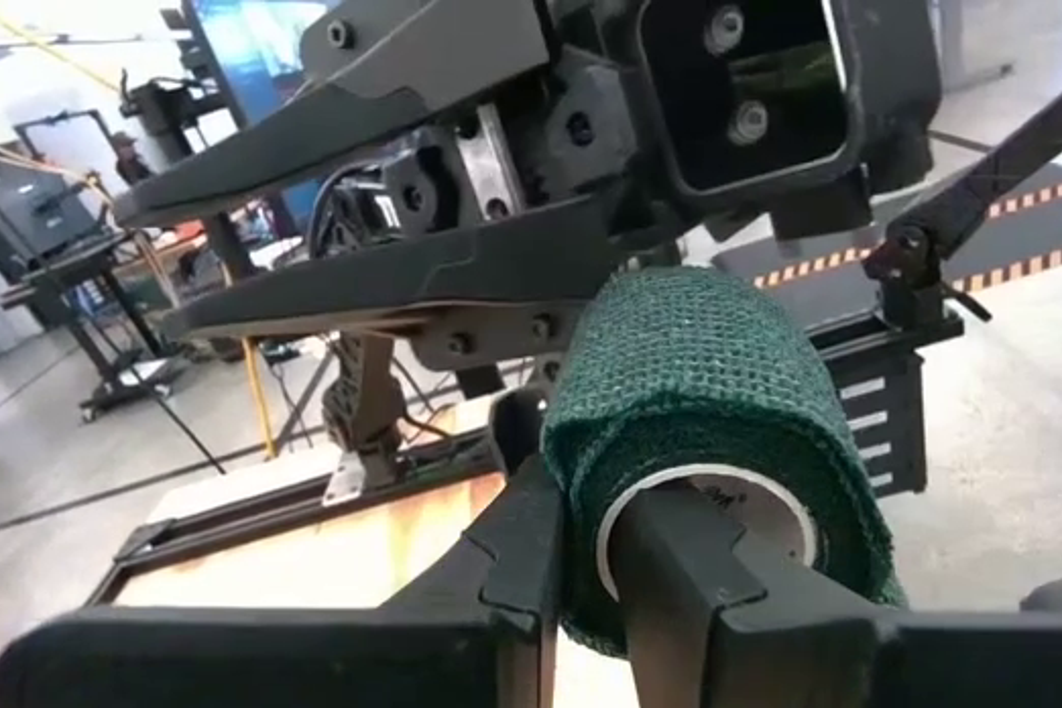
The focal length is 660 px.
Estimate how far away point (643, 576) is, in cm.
8.3
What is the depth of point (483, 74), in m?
0.12
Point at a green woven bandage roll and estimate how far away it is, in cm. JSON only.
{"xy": [694, 385], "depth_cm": 8.8}
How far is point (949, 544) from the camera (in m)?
1.43
